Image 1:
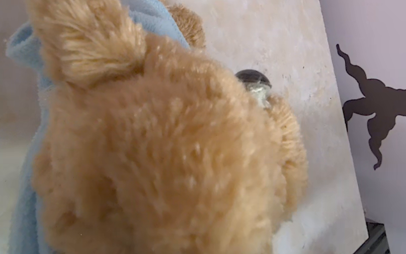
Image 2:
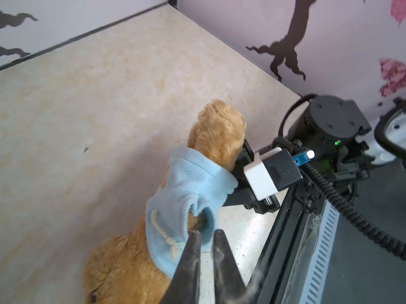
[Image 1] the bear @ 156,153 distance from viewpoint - 8 centimeters.
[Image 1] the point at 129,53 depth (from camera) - 10 centimeters.
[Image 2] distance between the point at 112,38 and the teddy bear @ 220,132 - 54 centimeters.
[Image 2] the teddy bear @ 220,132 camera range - 19 centimeters.
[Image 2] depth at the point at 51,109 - 39 centimeters.
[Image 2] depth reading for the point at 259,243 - 36 centimeters.
